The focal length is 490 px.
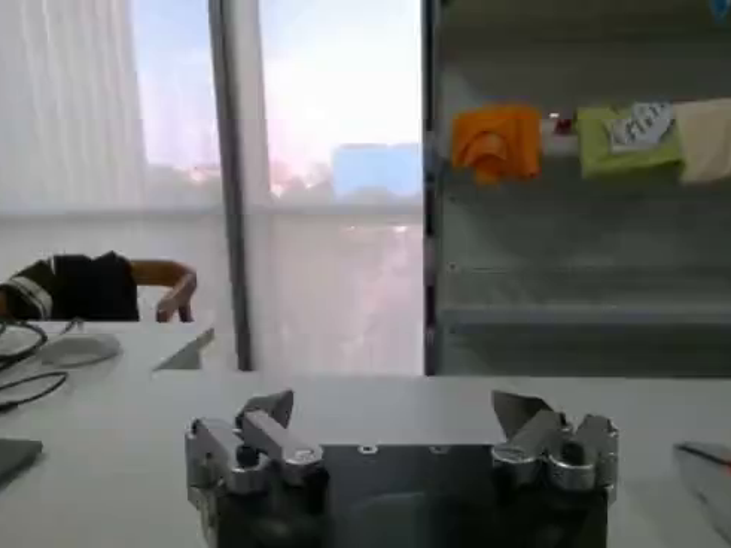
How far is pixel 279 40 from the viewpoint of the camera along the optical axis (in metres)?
1.67

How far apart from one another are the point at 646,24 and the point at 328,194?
105.1cm

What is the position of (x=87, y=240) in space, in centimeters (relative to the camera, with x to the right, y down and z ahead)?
(-109.1, -13.1, 191.4)

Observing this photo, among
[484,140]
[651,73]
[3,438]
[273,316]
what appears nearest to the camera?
[3,438]

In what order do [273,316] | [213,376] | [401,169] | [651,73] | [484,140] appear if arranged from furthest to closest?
[273,316] → [401,169] → [651,73] → [484,140] → [213,376]

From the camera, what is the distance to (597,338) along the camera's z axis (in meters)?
1.44

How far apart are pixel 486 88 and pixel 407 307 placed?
29.95 inches

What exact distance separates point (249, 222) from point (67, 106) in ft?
2.69

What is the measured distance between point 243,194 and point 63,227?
0.76 meters

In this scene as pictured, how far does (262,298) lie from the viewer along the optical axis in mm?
1841

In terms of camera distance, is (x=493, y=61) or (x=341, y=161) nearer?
(x=493, y=61)

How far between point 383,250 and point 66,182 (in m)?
1.26

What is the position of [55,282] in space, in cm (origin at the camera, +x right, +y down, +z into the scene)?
(-98.4, 2.6, 154.7)

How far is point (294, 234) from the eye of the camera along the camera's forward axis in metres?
1.78

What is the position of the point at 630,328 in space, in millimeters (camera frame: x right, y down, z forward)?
(770, 158, 1419)

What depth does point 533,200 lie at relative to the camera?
1.42 meters

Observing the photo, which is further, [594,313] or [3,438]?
[594,313]

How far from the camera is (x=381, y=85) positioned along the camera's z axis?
1.64 m

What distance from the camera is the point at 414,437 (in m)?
0.44

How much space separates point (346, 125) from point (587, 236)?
0.85m

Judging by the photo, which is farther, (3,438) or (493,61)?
(493,61)

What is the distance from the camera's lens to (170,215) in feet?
6.06

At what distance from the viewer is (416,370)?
178.0cm
